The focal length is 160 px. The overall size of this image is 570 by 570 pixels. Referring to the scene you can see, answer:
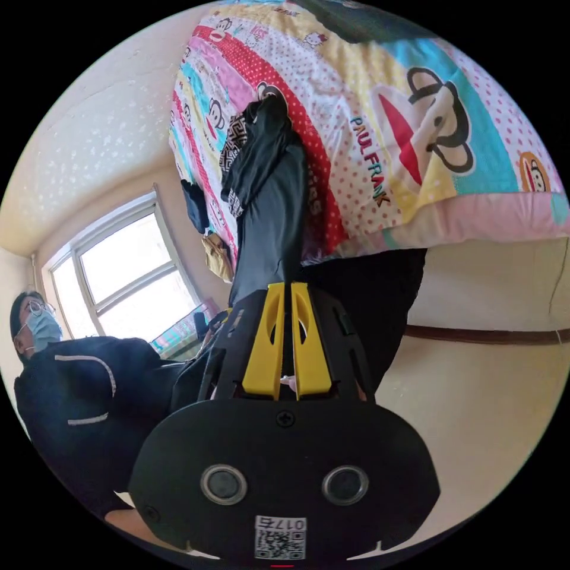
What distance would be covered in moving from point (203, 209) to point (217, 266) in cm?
38.6

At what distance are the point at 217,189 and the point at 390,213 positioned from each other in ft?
2.42

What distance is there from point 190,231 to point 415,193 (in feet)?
6.13

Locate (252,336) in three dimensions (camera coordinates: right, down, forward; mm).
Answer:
(-16, 23, 79)

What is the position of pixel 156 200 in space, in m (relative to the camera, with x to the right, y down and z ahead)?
(-1.428, -0.999, 1.352)

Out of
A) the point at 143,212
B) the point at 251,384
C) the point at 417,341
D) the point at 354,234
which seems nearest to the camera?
the point at 251,384

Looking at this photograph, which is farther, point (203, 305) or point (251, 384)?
point (203, 305)

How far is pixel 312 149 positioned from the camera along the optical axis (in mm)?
242

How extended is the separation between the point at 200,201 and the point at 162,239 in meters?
1.15

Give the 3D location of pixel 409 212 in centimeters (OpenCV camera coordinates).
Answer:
(17.3, -10.8, 17.3)

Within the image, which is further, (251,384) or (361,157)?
(361,157)

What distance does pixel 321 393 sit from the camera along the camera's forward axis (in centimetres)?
5.9

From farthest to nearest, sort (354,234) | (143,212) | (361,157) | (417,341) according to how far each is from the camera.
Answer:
(143,212)
(417,341)
(354,234)
(361,157)

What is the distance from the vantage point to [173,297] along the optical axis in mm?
1640

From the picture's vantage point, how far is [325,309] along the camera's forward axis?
0.307ft

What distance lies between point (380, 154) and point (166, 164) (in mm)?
2215

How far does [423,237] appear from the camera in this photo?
19.0 cm

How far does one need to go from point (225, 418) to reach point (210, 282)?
1.81m

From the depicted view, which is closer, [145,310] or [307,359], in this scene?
[307,359]

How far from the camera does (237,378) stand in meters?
0.06

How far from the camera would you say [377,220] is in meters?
0.22

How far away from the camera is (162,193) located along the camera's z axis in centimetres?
133.3

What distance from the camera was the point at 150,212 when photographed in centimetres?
144.4
